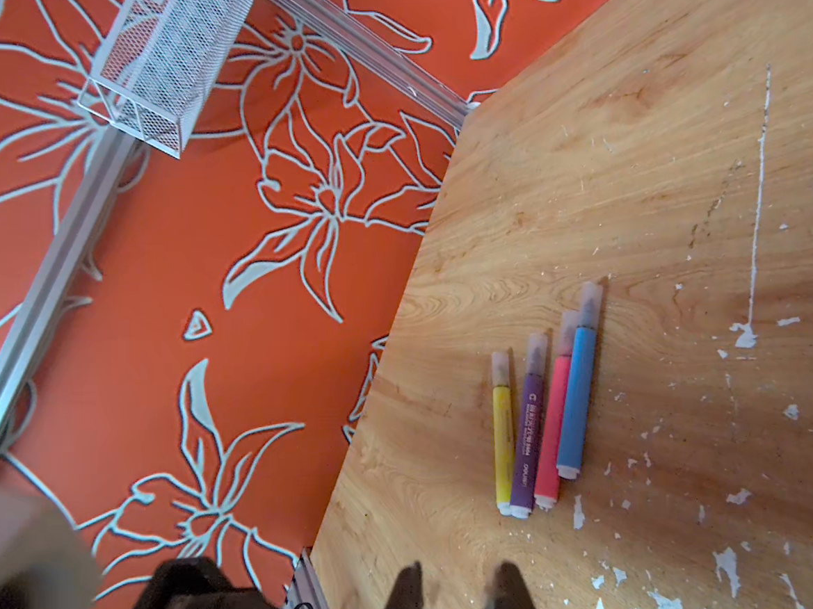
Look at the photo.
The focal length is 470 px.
Suppose a robot must pull the pink pen at pixel [546, 478], not push it, so it ends up further off-centre in the image. Which side of the pink pen at pixel [546, 478] should the gripper hold, right or left?
Answer:
right
Trimming the image from the bottom edge upward, which of the pink pen at pixel [546, 478] or the blue pen at pixel [592, 293] stays visible longer?
Answer:
the blue pen
Which side of the frame should the arm head for if it wants to avoid the pink pen at pixel [546, 478]: right or left?
Answer:
left
